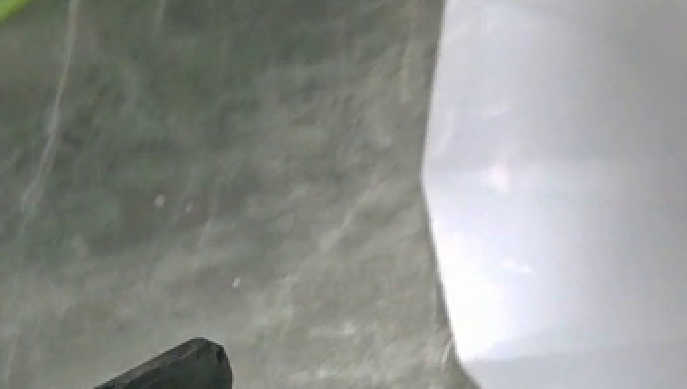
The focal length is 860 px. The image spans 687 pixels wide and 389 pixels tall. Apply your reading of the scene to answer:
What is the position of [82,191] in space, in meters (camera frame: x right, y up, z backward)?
(-0.099, 0.000, -0.357)

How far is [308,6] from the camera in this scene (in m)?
0.381

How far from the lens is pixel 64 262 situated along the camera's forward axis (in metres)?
0.354

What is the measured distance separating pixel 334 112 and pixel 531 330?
0.130 meters

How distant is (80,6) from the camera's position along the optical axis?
360 mm

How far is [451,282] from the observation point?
1.236 feet

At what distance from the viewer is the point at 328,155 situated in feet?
1.244

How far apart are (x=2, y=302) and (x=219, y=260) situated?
0.080 metres

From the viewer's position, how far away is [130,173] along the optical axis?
0.361 meters

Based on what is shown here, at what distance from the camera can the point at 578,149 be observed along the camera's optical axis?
15.94 inches

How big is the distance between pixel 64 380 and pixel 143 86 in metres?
0.119

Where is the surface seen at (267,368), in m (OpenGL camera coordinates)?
(-0.031, -0.074, -0.369)

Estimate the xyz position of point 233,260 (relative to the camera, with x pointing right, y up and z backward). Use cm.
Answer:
(-4.4, -2.8, -36.8)

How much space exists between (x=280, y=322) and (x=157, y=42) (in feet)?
0.406

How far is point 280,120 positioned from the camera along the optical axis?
375mm

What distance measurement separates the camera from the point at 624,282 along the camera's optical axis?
0.387 metres

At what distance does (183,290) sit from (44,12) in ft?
0.389

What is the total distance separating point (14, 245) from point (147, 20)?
101 mm
